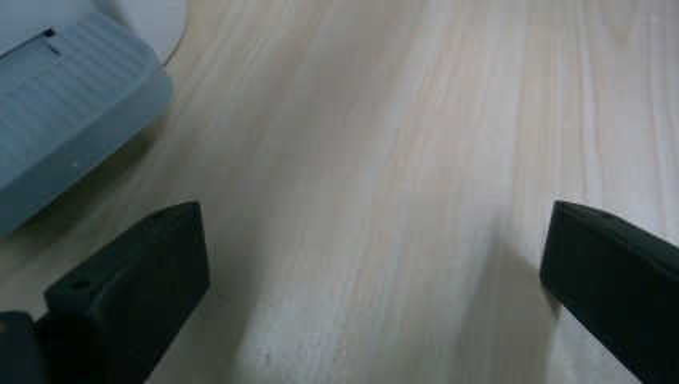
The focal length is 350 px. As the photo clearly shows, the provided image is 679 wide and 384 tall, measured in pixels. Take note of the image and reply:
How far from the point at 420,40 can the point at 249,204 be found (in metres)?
0.096

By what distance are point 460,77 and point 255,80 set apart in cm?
7.8

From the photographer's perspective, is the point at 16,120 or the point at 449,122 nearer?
the point at 16,120

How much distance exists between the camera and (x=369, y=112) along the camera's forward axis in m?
0.124

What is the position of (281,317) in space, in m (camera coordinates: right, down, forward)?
(-0.015, 0.034, 0.092)

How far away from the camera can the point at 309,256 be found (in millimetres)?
100

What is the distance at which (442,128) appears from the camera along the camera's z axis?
12.1 centimetres

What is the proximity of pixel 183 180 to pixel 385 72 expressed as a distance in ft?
0.271

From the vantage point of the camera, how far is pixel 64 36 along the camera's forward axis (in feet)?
0.315

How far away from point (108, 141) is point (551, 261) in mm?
112

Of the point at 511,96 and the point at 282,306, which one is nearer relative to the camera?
the point at 282,306

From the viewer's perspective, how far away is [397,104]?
0.125 meters

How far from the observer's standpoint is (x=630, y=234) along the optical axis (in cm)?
6.6

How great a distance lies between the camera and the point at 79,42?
0.310 feet

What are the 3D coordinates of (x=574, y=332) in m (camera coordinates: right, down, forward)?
(0.062, 0.037, 0.090)

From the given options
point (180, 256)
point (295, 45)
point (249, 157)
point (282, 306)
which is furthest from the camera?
point (295, 45)

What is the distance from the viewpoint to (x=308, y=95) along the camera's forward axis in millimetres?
128

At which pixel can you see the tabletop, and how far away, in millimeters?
[417, 144], 118 millimeters
